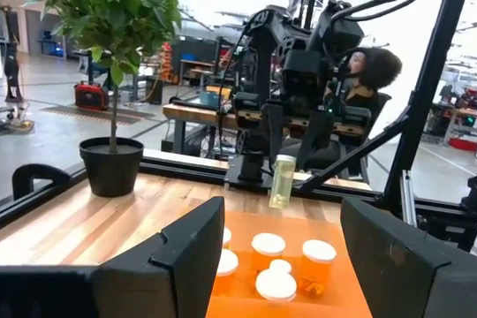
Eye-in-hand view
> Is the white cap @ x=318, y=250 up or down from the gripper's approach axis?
Down
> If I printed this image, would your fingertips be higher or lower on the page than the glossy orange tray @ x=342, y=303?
Higher
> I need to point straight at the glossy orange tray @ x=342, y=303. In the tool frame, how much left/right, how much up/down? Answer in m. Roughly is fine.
Right by 0.10 metres and down by 0.26 metres
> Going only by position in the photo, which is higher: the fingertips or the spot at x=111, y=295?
The fingertips
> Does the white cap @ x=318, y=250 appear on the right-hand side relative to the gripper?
Yes
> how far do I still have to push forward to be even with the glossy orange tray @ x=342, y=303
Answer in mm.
205 millimetres
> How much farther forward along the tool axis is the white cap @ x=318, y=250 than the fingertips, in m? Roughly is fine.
0.23 metres
